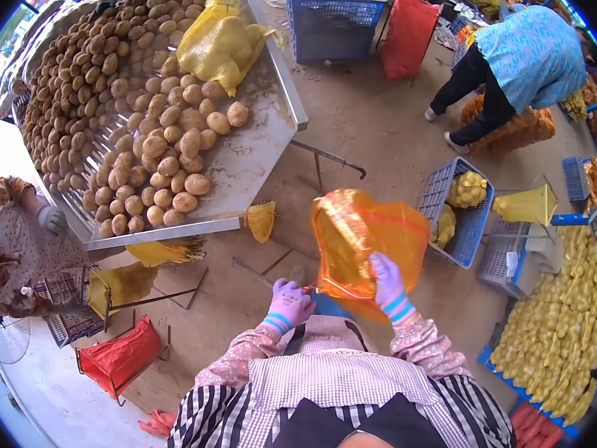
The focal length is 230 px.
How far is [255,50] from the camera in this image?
18.63 inches

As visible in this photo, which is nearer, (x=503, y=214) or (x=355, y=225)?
(x=355, y=225)

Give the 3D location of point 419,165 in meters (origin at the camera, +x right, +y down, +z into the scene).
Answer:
(0.754, -0.363, 1.259)

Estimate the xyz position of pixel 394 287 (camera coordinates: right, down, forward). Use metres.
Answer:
(0.184, 0.121, 0.401)

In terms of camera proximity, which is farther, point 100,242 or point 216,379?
point 100,242

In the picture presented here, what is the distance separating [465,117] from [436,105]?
27.4 centimetres

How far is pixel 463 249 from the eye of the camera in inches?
41.90

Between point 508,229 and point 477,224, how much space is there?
0.402 m

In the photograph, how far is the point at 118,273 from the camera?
71.6 cm

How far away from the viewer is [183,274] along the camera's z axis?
1252 mm

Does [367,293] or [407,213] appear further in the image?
[407,213]

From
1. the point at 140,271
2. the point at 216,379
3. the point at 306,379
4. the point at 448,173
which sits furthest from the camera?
the point at 448,173

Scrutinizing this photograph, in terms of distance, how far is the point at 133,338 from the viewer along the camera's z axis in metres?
0.987

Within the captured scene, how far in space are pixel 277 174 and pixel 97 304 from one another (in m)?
1.179

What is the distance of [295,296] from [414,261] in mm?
398

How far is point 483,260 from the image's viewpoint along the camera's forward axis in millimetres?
1240

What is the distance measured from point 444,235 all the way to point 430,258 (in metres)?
0.261

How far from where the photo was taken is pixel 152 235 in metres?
0.473

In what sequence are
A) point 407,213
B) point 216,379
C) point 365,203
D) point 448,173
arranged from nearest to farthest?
point 216,379 < point 365,203 < point 407,213 < point 448,173

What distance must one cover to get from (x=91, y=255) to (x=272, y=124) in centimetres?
95.7

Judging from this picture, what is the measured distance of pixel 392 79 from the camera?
1.185 metres

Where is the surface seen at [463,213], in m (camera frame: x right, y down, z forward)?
(1.044, -0.068, 1.185)

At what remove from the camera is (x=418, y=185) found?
49.62 inches
